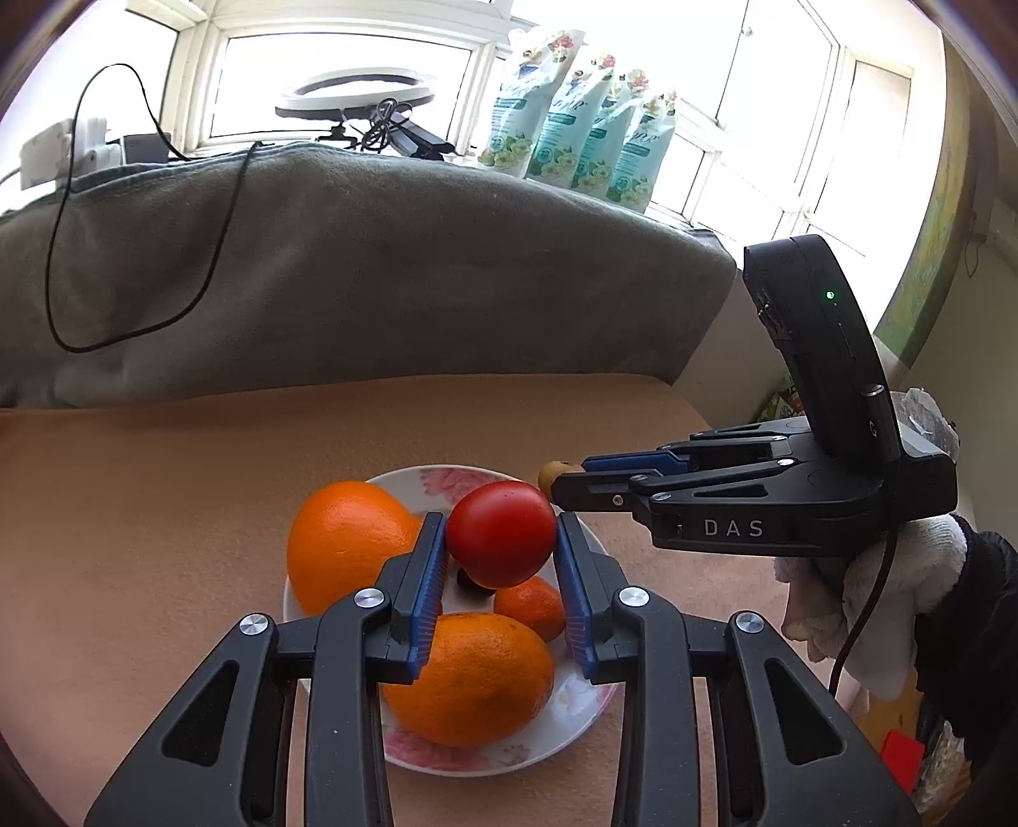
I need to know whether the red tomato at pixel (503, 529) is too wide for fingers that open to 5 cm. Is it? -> No
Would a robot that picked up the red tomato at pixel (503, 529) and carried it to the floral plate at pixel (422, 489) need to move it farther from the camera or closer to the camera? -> Farther
